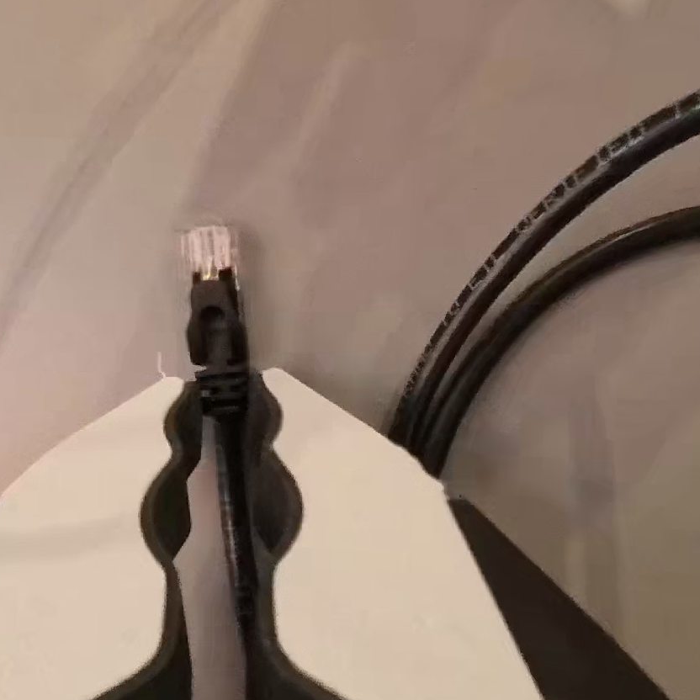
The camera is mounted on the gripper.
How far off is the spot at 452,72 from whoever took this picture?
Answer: about 15.3 cm
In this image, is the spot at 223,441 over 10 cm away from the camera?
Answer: yes
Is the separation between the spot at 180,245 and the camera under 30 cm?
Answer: yes
